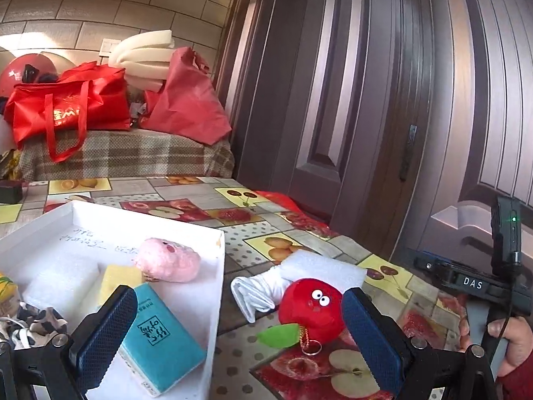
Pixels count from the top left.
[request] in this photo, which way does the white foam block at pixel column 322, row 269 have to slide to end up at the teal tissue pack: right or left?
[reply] Left
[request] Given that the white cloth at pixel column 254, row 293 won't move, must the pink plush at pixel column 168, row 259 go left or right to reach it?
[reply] Right
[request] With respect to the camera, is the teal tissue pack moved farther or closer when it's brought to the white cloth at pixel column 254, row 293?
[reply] Farther
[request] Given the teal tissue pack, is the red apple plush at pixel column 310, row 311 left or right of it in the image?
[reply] Right
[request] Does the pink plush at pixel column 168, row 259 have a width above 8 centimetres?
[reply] No
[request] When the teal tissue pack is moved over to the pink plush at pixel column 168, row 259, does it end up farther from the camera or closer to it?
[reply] Farther
